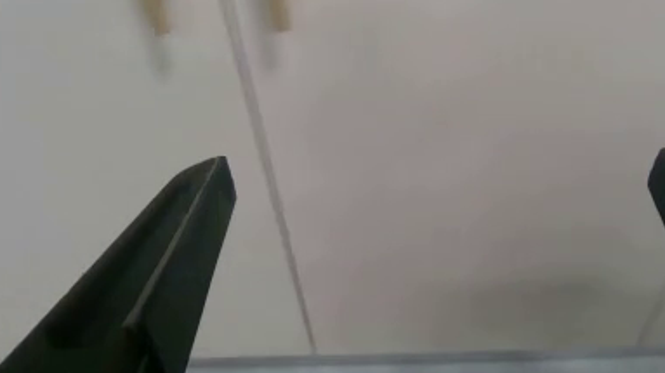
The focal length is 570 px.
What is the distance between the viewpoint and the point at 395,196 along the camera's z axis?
1.676ft

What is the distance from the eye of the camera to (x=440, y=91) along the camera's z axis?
0.43m

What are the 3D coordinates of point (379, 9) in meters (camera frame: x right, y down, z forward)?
(0.033, -0.121, 0.390)

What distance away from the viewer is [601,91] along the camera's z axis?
417mm

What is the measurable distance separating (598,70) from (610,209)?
0.16m

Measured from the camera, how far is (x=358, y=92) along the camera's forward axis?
43.8cm

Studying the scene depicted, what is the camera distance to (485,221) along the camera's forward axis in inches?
20.72

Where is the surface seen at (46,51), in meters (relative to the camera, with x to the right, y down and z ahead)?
(-0.204, -0.097, 0.436)

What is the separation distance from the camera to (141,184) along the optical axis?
20.57 inches

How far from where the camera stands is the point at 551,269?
0.57 metres

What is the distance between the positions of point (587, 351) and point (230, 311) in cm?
50.2

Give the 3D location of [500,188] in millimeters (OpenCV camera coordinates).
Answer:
(152, 2, 495)

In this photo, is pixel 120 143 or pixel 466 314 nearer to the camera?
pixel 120 143

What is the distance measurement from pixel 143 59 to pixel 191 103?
0.05 metres

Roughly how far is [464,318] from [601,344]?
188 mm

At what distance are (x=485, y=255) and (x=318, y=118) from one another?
0.758ft

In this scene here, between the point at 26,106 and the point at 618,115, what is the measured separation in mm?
467

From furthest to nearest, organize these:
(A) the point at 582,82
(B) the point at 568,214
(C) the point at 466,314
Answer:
(C) the point at 466,314 > (B) the point at 568,214 > (A) the point at 582,82

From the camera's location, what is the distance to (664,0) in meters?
0.36

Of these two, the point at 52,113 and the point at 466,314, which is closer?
the point at 52,113

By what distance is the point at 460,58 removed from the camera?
40.9cm

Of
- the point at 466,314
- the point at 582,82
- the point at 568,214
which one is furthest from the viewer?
the point at 466,314
